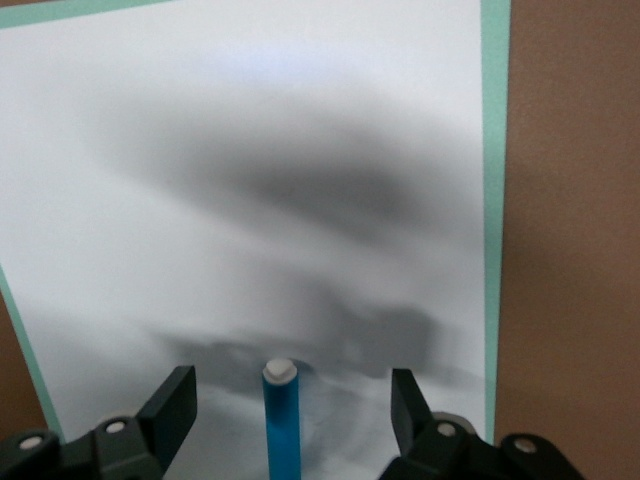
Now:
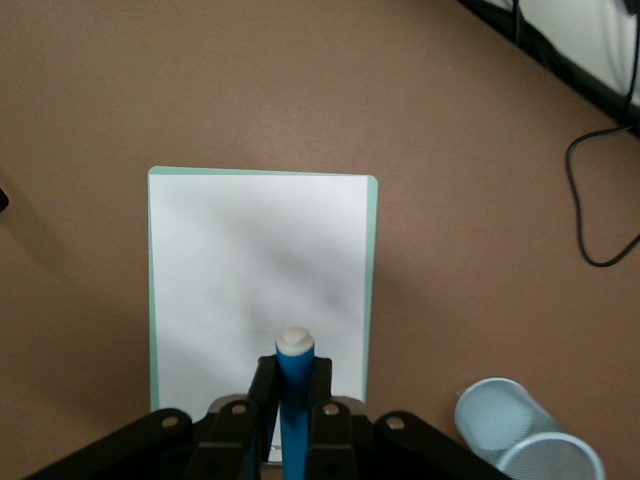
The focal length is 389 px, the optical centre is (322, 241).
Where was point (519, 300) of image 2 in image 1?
out of view
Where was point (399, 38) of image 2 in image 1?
out of view
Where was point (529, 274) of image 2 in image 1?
out of view
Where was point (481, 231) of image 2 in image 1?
out of view
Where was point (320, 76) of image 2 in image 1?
out of view
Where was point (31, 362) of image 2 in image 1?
out of view
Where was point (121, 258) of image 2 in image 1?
out of view
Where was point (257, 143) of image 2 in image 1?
out of view
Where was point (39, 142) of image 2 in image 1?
out of view
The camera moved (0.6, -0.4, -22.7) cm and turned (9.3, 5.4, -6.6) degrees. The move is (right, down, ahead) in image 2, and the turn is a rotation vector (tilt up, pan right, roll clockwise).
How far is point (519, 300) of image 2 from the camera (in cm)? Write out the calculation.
Same point in image 1: out of view, so can't triangulate
Depth ≈ 39.3 cm
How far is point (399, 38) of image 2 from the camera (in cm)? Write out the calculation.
Same point in image 1: out of view, so can't triangulate
Depth ≈ 36.3 cm
